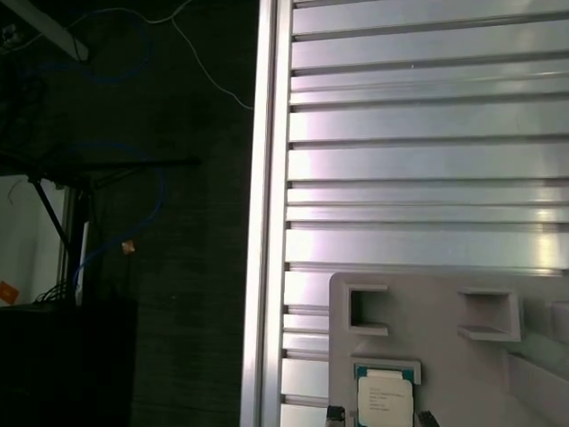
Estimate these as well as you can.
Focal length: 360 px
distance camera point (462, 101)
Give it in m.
about 0.331 m
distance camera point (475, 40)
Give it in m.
about 0.330 m
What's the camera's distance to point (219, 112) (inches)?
about 47.9 in
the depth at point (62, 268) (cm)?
about 115.8 cm
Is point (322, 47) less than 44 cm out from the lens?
yep
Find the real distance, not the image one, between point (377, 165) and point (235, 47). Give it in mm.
about 1102 mm
